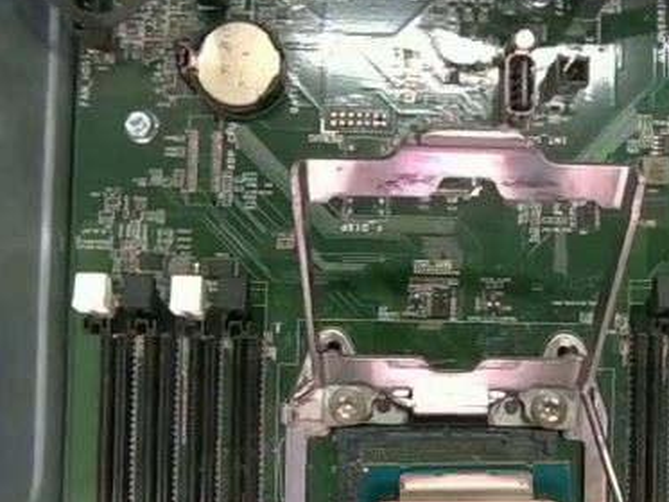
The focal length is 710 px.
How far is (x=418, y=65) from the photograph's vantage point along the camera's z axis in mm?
173

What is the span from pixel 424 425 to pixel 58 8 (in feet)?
0.400

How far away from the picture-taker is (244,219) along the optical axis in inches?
6.90

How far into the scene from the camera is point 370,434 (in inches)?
6.28

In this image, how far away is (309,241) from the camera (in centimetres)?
17.2

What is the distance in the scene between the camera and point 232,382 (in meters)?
0.171

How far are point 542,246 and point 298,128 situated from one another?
0.066 metres

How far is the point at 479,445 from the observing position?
156 mm

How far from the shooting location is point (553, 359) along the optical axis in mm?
163

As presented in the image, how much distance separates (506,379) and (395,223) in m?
0.045

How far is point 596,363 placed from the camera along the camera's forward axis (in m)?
0.161

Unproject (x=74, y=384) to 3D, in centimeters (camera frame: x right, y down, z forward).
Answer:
(-6.1, 3.2, 17.5)

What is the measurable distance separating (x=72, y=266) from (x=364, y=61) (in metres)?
0.086

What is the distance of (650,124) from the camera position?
16.6cm

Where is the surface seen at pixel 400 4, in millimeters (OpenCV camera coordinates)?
(16, -60, 174)

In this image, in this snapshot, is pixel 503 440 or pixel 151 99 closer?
pixel 503 440

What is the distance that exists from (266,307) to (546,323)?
0.067 metres

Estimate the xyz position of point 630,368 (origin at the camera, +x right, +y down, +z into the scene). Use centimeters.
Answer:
(7.1, 2.8, 16.2)

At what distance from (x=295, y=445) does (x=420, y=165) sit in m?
0.081
